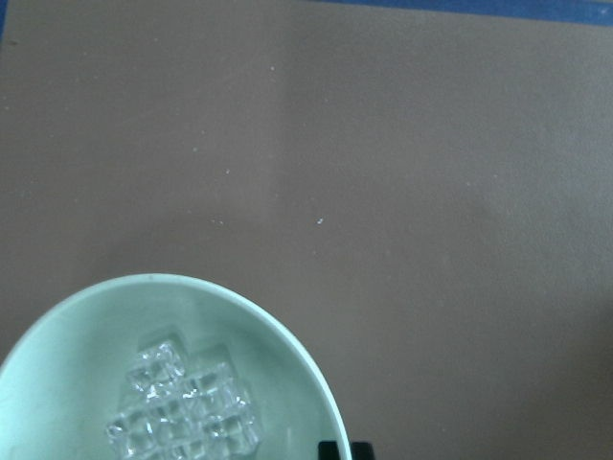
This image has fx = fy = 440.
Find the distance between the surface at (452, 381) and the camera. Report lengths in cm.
19.2
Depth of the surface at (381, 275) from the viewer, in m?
0.197
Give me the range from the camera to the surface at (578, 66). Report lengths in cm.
18.9
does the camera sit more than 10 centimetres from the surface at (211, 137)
yes
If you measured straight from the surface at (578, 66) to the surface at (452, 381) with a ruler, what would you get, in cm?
14.6
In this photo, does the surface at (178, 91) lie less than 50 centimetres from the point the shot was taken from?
yes
